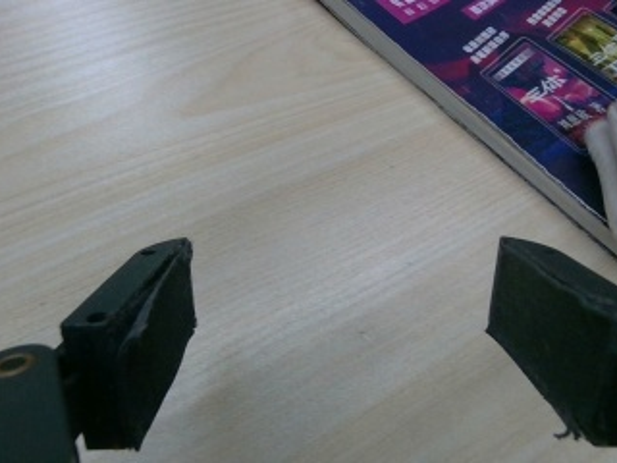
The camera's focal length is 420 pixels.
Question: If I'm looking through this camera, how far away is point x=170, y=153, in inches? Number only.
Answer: 6.3

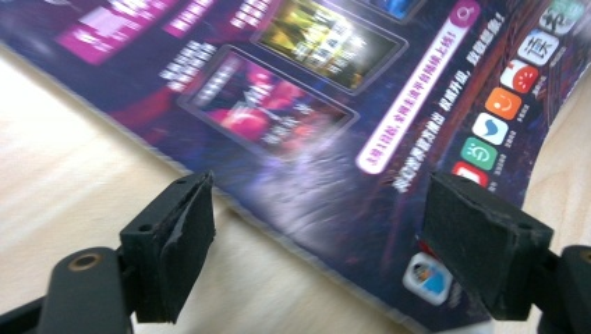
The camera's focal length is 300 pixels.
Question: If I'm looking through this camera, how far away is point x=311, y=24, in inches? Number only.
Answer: 6.3

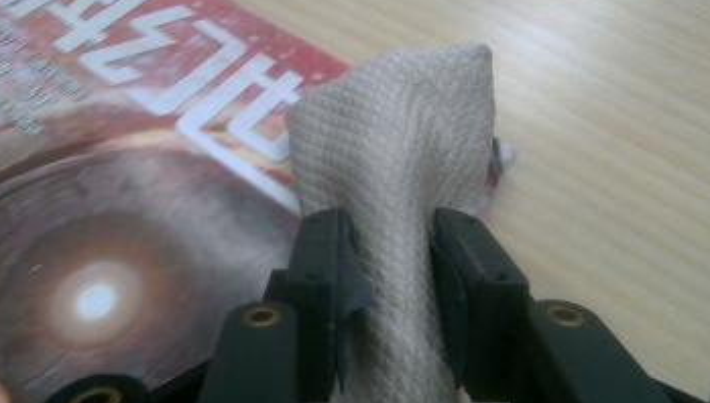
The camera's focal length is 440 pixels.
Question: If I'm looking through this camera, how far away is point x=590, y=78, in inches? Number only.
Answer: 6.6

